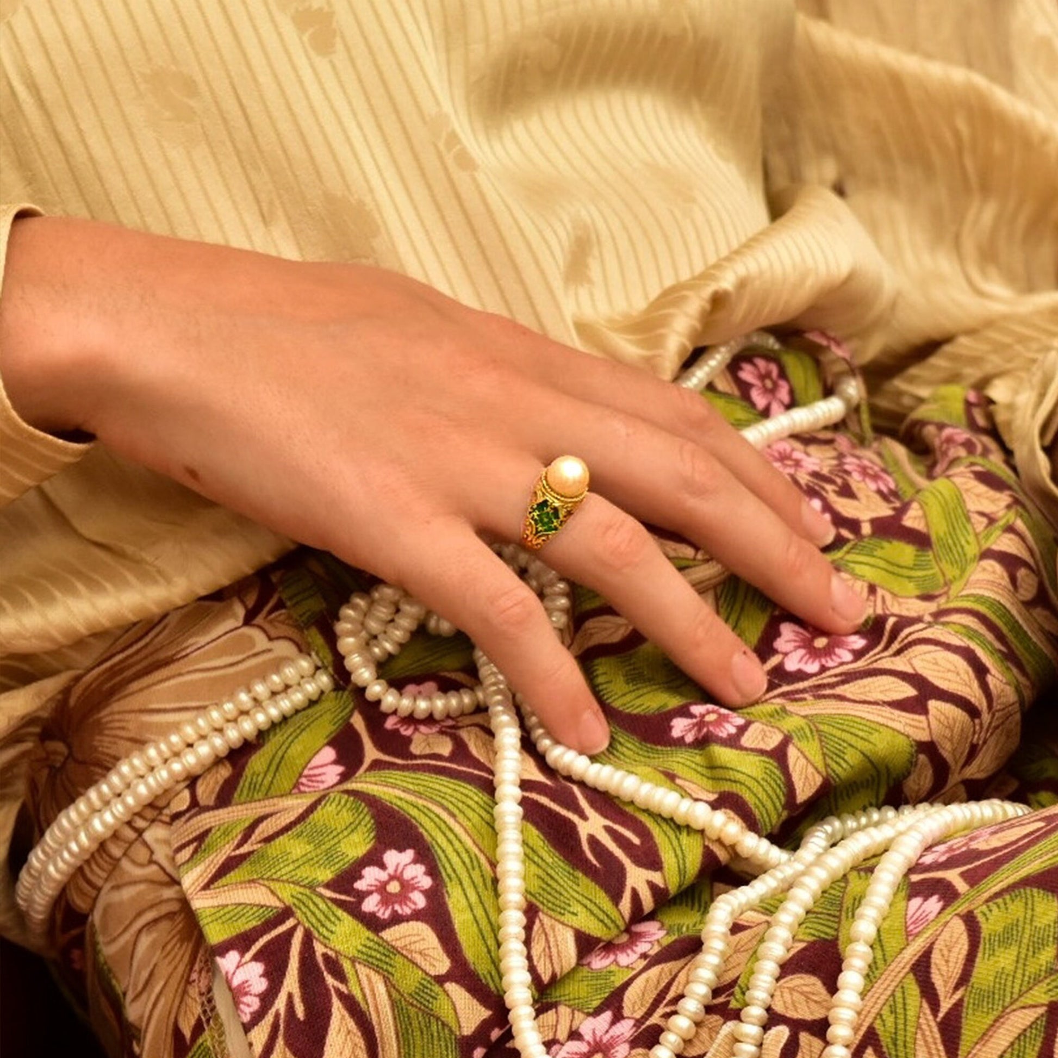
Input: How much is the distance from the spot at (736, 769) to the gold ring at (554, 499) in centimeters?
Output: ~7.9 cm
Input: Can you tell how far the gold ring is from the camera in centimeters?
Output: ~46.0 cm
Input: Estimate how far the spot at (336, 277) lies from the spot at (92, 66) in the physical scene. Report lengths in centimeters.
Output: ~8.4 cm
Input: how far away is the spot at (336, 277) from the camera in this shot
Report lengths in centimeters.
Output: ~48.9 cm
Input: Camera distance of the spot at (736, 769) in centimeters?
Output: ~45.2 cm
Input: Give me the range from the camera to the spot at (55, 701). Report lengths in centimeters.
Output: ~49.3 cm
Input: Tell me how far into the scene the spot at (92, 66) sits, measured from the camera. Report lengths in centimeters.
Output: ~48.9 cm
